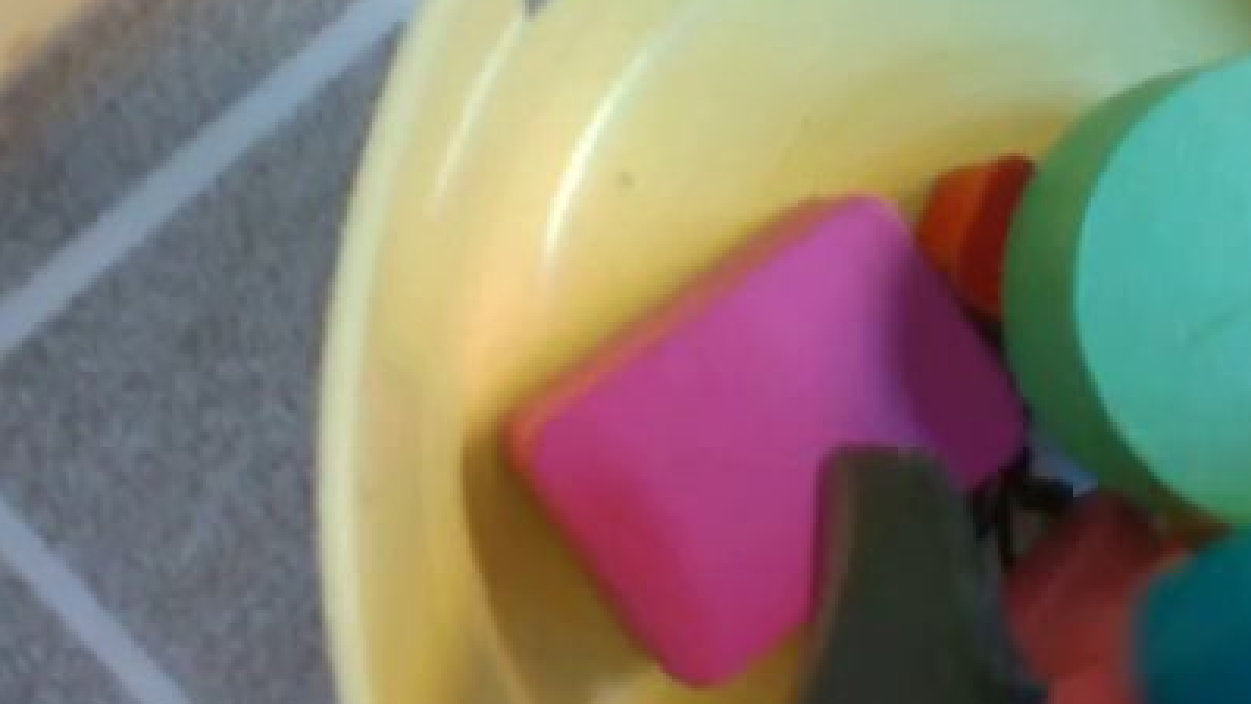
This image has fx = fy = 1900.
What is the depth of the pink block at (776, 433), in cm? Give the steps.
Physical span: about 3.5 cm
Edges: (588, 569), (959, 303)
Span in pixels = sqrt((959 - 588)^2 + (569 - 303)^2) = 457 px
Depth = focal length * physical span / span in pixels = 1900 * 3.5 / 457 = 14.6 cm
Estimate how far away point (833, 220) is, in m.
0.146
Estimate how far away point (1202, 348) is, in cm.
13.5
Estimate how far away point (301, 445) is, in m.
0.149
